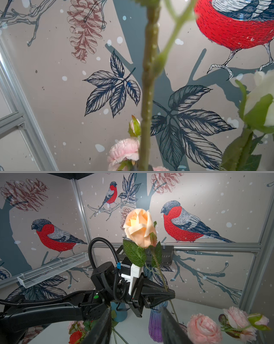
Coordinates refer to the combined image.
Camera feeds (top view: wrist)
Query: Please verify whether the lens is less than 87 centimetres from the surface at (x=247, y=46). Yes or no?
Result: yes
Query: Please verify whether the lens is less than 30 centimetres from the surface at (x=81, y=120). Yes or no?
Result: no
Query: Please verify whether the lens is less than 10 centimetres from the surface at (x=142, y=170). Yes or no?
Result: yes
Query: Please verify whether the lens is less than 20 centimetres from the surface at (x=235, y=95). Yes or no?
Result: no
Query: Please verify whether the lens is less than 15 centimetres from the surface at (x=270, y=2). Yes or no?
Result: no
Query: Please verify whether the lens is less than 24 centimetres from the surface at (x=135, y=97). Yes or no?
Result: no
